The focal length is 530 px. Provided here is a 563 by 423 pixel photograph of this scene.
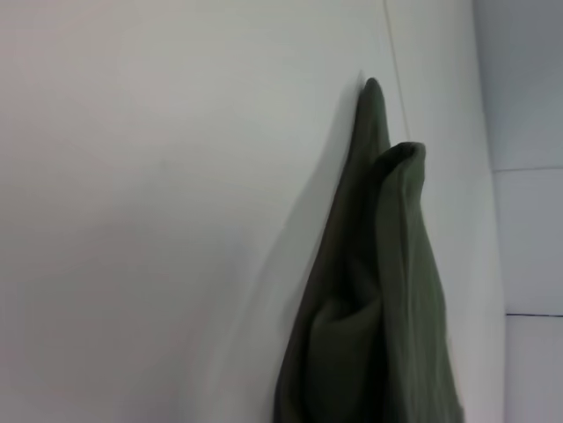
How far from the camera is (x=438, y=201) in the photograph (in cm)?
49.9

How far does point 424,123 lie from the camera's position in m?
0.457

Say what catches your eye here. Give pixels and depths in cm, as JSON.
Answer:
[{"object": "shirt", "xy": [387, 291], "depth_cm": 22.0}]

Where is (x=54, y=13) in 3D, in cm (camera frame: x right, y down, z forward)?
(-4.3, -3.9, 10.6)

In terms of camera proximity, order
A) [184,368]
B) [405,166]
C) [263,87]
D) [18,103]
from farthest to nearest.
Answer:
[405,166] → [263,87] → [184,368] → [18,103]

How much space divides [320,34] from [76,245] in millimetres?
171

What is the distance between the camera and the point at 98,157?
4.51 inches

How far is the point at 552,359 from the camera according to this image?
1.145 m

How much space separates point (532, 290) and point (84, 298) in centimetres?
125.0

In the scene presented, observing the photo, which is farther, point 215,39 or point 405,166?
point 405,166

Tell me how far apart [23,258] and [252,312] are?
0.088 metres

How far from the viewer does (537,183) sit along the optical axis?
3.371 ft

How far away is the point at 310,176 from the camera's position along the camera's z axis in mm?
224

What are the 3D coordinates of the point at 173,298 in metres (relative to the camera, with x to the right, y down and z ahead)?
(-0.026, 0.021, 0.136)

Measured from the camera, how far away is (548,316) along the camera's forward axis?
48.09 inches

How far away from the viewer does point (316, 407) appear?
0.195 metres

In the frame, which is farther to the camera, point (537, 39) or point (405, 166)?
point (537, 39)

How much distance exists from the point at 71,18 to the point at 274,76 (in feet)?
0.314
